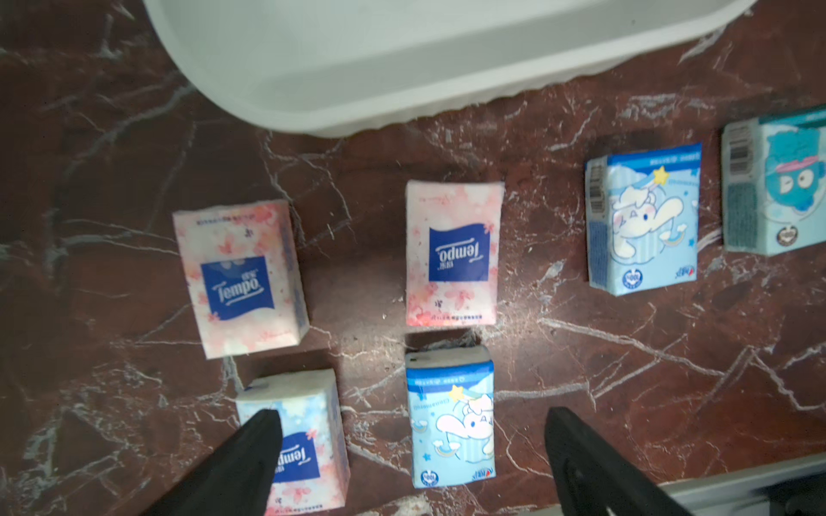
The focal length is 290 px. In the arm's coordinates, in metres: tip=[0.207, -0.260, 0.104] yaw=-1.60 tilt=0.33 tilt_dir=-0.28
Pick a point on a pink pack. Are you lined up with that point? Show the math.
Pink pack: pixel (236, 248)
Going straight down, the gripper lands at: (400, 316)
Offset right in the picture ≈ -0.084 m
Offset up in the picture ≈ 0.047 m
Picture right, in the arm's axes = (cos(yaw), sin(yaw)) = (cos(-1.60), sin(-1.60)) = (-0.029, -1.000)
Picture up, in the arm's axes = (-sin(yaw), cos(yaw)) = (1.000, -0.029)
Move = offset right × picture right + offset up × picture up = -0.084 × (-0.029, -1.000) + 0.047 × (1.000, -0.029) = (0.049, 0.083) m
New position = tip + move = (0.207, -0.260) + (0.049, 0.083) = (0.256, -0.177) m
Distance to move = √(0.049² + 0.083²) = 0.096 m
Lined up (within 0.02 m)? 0.096 ≥ 0.02, so no
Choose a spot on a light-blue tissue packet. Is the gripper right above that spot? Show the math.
Light-blue tissue packet: pixel (643, 187)
Going straight down, the gripper lands at: (400, 316)
Offset right in the picture ≈ 0.131 m
Offset up in the picture ≈ 0.075 m
Picture right, in the arm's axes = (cos(yaw), sin(yaw)) = (cos(-1.60), sin(-1.60)) = (-0.029, -1.000)
Picture up, in the arm's axes = (-sin(yaw), cos(yaw)) = (1.000, -0.029)
Move = offset right × picture right + offset up × picture up = 0.131 × (-0.029, -1.000) + 0.075 × (1.000, -0.029) = (0.071, -0.133) m
New position = tip + move = (0.207, -0.260) + (0.071, -0.133) = (0.278, -0.393) m
Distance to move = √(0.071² + (-0.133)²) = 0.151 m
Lined up (within 0.02 m)? 0.151 ≥ 0.02, so no
